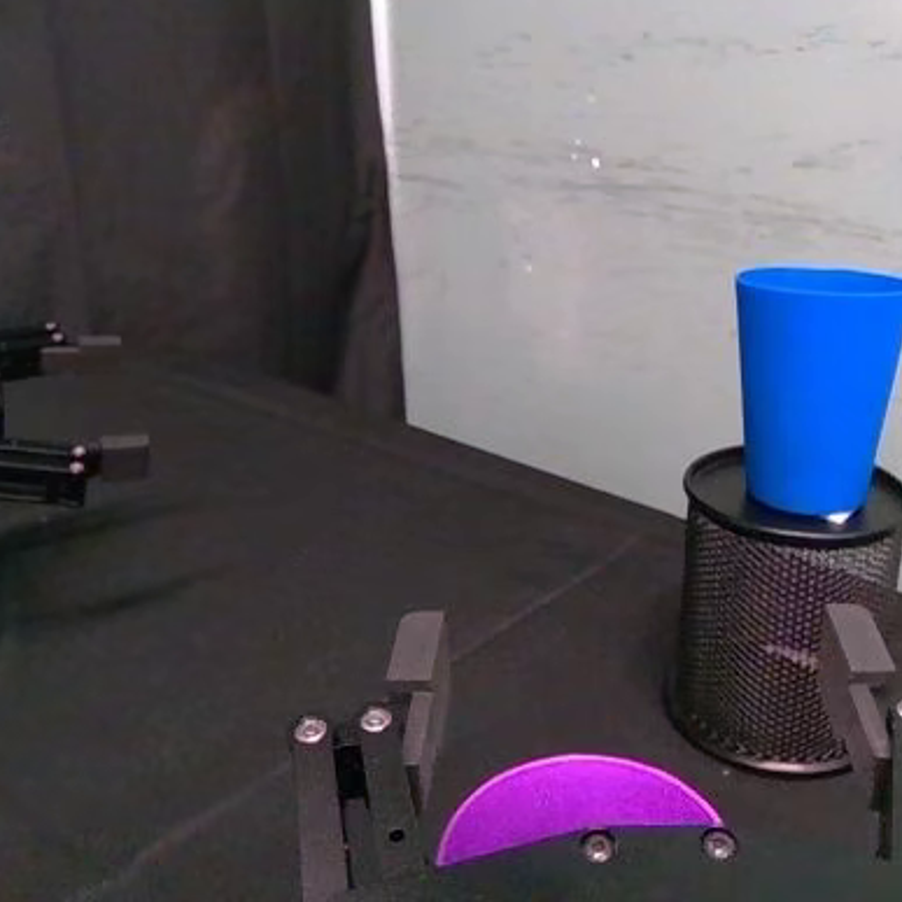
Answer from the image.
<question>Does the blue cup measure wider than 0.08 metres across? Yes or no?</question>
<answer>no</answer>
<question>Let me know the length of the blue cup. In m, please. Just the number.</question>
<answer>0.094</answer>
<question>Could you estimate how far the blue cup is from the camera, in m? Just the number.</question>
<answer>0.303</answer>
